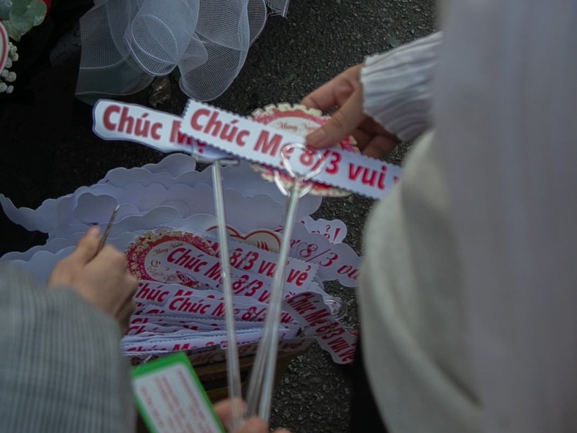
The camera sees the white ruffled sleeve at pixel column 402, row 87 at a depth of 89.5 centimeters.
Checking point column 453, row 350 against point column 541, row 92, the farther from the camera turns out to be point column 453, row 350.
The range from the camera to point column 561, row 297 is 56.3 centimeters.
In camera coordinates, point column 552, row 67 has a depth of 54.9 centimeters.
